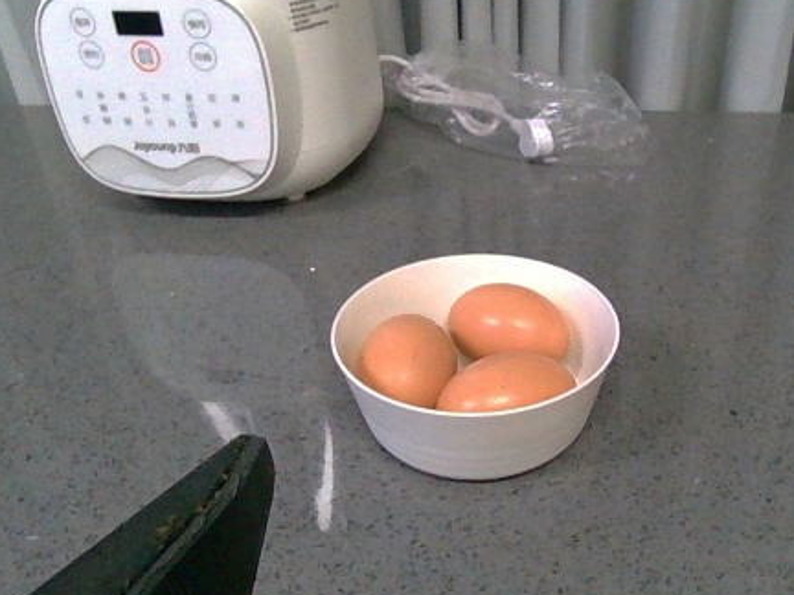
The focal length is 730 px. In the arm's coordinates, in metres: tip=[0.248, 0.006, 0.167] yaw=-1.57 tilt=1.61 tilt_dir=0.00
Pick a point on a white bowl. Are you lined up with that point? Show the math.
White bowl: at (478, 437)
Where the gripper would land if it went straight down: below the picture
Error right in the picture ~ -0.017 m
Error up in the picture ~ 0.131 m
Picture right, in the arm's axes = (cos(yaw), sin(yaw)) = (cos(-1.57), sin(-1.57)) = (0.001, -1.000)
Picture up, in the arm's axes = (-sin(yaw), cos(yaw)) = (1.000, 0.001)
Move = error right * picture right + error up * picture up = -0.017 * (0.001, -1.000) + 0.131 * (1.000, 0.001) = (0.131, 0.017) m
Target = tip + move = (0.248, 0.006) + (0.131, 0.017) = (0.379, 0.023) m
Distance to move = sqrt(0.131**2 + 0.017**2) = 0.132 m
Lined up (within 0.02 m)? 0.132 >= 0.02, so no
